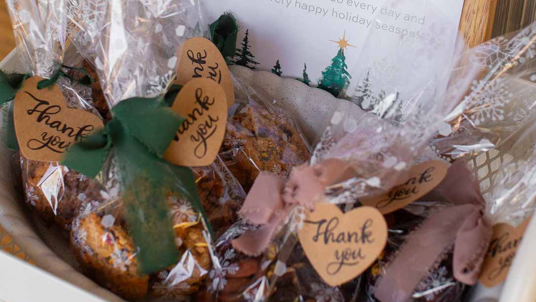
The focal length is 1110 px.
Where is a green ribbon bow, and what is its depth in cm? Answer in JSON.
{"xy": [142, 174], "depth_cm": 69.1}
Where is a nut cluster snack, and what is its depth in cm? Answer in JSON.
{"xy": [268, 297], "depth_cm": 69.7}
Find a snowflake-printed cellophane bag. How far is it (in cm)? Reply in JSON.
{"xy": [129, 70], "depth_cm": 74.5}
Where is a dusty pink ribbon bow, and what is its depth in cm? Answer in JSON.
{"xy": [439, 239], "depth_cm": 69.3}
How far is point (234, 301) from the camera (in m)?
0.701
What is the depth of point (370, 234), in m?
0.658
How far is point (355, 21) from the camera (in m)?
0.851
